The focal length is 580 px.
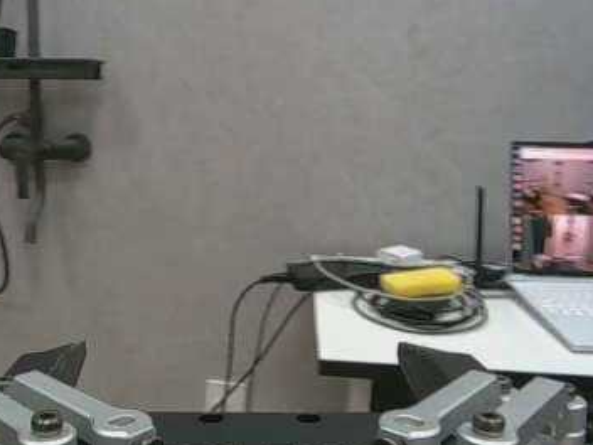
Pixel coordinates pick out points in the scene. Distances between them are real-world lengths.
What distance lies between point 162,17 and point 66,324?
26.19 inches

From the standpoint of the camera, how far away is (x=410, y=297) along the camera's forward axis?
0.902m

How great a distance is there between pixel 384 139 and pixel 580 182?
32.7cm

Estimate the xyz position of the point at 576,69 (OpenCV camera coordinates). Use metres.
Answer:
(0.500, -0.278, 1.107)

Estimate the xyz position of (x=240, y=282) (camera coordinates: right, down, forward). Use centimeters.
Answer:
(-11.5, 11.7, 119.7)

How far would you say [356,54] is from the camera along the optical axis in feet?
3.578

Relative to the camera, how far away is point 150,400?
125.0 centimetres

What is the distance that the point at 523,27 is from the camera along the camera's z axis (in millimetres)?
1086

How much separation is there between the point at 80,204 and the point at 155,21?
39.6 cm

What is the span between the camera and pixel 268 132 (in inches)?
44.23

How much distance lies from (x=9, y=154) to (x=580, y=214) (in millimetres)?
1018

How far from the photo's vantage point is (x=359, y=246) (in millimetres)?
1180

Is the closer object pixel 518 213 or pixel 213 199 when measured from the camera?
pixel 518 213

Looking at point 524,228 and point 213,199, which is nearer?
point 524,228

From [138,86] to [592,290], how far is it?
844mm

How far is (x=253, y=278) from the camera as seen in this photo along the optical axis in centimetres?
119.5

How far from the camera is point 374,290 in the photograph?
3.141 ft

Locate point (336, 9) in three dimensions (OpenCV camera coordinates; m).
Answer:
(0.073, -0.394, 1.070)

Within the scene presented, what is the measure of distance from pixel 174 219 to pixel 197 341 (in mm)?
262

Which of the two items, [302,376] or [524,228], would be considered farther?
[302,376]

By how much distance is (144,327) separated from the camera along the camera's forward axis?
3.995 feet
